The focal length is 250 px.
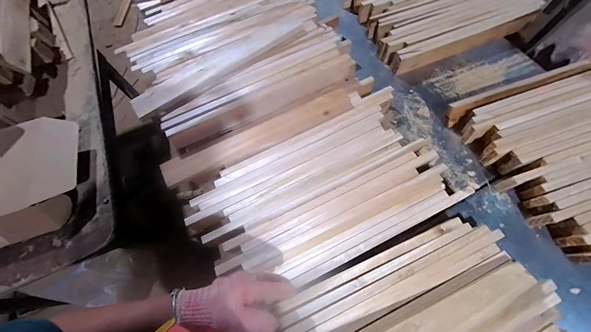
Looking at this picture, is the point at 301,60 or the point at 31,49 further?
the point at 31,49

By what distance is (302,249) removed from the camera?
21.89 inches

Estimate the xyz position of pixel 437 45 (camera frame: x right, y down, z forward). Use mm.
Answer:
(436, -370, 775)

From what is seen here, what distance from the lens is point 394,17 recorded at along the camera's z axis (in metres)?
0.826

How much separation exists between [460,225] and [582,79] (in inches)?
23.19

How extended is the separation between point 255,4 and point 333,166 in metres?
0.573

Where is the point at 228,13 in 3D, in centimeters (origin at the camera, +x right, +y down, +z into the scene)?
(-20.7, -47.0, 77.7)

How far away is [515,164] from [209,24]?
0.913 m

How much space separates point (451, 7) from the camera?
84.1cm

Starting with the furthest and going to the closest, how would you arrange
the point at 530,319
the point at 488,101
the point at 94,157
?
the point at 94,157
the point at 488,101
the point at 530,319

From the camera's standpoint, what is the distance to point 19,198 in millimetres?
719

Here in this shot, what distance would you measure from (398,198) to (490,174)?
29.5cm

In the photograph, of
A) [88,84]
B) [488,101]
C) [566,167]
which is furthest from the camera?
[88,84]

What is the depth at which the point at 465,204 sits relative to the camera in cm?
63.4

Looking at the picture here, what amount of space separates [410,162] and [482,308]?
31.9 cm

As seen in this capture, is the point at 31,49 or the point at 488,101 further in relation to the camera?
the point at 31,49

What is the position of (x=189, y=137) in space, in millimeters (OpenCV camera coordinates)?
(-277, -75, 659)

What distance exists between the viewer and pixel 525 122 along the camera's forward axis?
0.650 meters

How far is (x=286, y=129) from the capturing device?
664 mm

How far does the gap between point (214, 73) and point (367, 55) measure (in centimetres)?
51.1

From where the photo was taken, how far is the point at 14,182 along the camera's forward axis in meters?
0.707

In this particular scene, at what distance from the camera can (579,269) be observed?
570 millimetres
